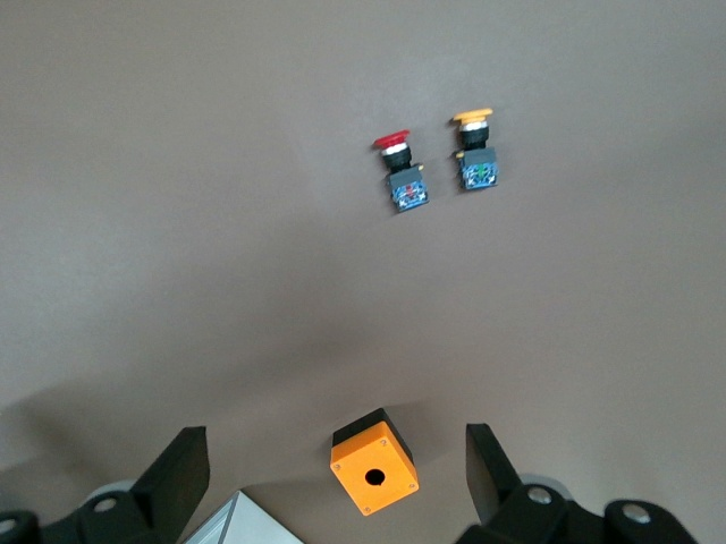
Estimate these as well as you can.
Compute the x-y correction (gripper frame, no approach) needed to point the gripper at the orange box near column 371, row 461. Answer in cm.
The sideways and vertical offset from the gripper's axis to the orange box near column 371, row 461 is 2.0 centimeters to the right and 18.1 centimeters down.
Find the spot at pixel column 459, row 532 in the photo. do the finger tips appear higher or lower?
In the photo, the finger tips appear higher than the spot at pixel column 459, row 532.
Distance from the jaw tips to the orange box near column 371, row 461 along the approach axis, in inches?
About 11.6 inches, forward only.
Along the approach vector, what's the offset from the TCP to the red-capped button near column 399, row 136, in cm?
29.3 centimeters along the approach axis.
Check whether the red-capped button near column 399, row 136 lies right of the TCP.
yes
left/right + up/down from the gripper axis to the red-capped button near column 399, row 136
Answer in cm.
You'd move 4.8 centimeters to the right and 16.3 centimeters up.
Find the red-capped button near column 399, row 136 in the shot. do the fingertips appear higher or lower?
In the shot, the fingertips appear lower than the red-capped button near column 399, row 136.
